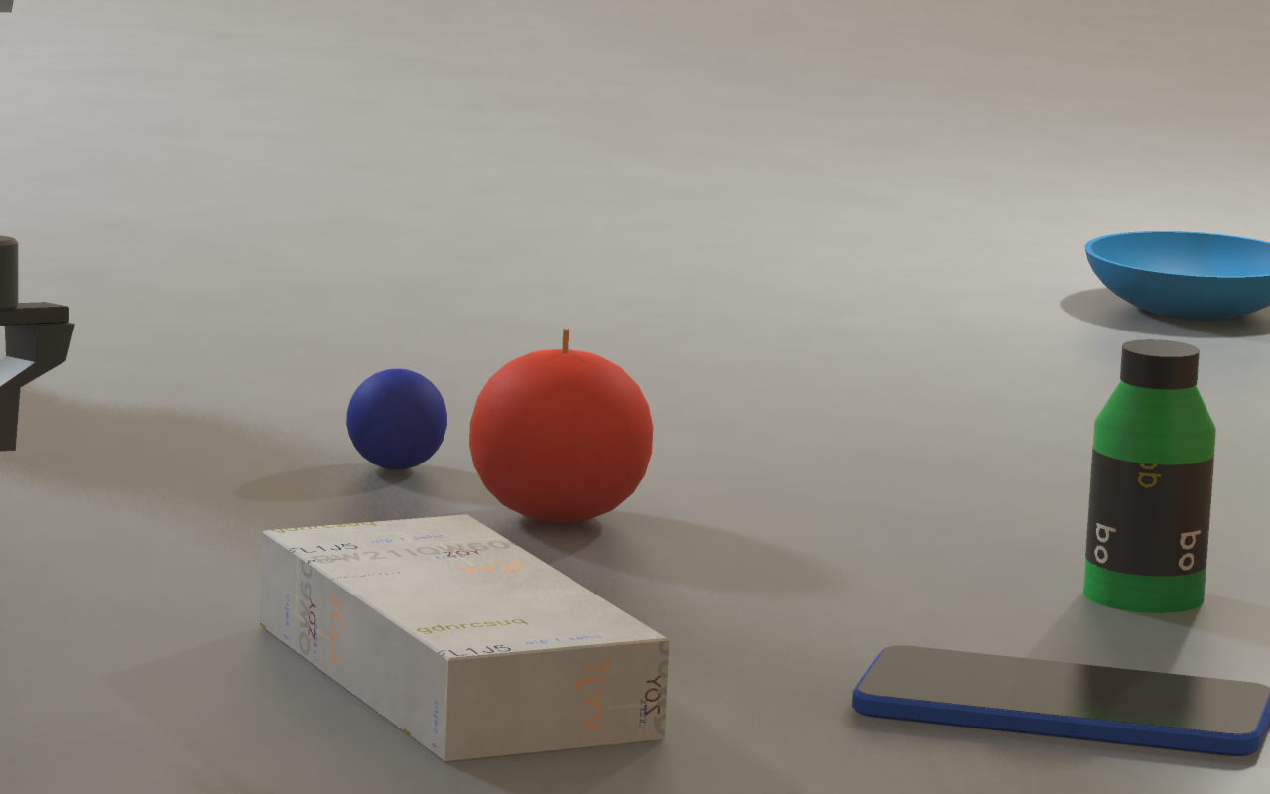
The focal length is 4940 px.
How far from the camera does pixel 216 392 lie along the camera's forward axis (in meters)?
2.215

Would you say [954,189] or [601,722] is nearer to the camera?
[601,722]

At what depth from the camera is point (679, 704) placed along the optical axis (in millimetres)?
1780

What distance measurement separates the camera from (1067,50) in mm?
3252

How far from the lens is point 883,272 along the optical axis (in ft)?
8.311

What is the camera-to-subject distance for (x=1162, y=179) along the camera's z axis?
2.819m

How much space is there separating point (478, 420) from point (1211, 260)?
63.1 centimetres

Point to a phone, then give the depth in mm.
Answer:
(1065, 700), 1777 mm

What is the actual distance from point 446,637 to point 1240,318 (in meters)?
0.841

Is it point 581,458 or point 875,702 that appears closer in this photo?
point 875,702

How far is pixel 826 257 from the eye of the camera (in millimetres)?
2564

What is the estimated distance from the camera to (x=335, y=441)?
2.137 meters

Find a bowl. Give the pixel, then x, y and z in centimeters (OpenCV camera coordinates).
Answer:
(1185, 272), at (28.0, -6.3, 251.5)

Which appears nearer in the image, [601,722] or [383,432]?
[601,722]

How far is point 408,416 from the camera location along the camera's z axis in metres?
2.070

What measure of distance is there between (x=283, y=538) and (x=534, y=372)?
0.195m

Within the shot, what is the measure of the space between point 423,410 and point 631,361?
0.833ft

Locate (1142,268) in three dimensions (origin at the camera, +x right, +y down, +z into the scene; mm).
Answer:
(258, -65, 2511)

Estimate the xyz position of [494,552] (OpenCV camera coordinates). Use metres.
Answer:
(-0.052, 0.057, 1.828)
